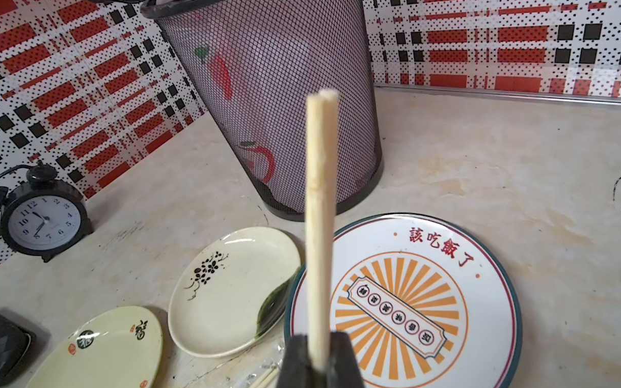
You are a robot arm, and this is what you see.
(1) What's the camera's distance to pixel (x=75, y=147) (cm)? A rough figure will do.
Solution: 68 centimeters
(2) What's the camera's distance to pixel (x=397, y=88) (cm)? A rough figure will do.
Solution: 63 centimeters
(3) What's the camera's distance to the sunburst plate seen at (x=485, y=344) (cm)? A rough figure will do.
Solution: 28 centimeters
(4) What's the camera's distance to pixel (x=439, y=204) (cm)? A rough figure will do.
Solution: 41 centimeters
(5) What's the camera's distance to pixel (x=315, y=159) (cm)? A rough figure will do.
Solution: 8 centimeters
